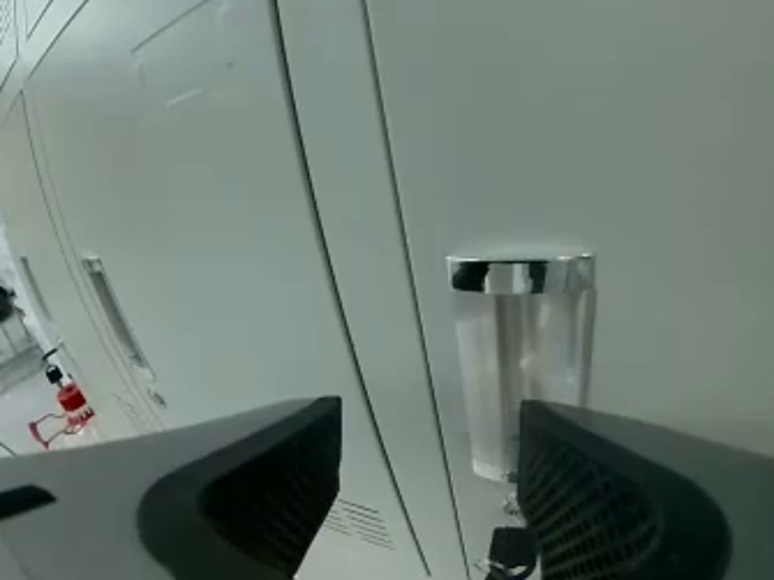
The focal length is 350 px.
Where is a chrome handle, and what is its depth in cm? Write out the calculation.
Location: (523, 350)
Opposite edges: (461, 373), (588, 370)
Span in the image = sqrt((588 - 461)**2 + (373 - 370)**2) = 127 px
Physical span ~ 4.3 cm
Depth = focal length * physical span / span in the image = 350 * 4.3 / 127 = 11.9 cm
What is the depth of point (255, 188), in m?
0.121
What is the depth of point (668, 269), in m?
0.087
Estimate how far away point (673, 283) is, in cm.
8.8
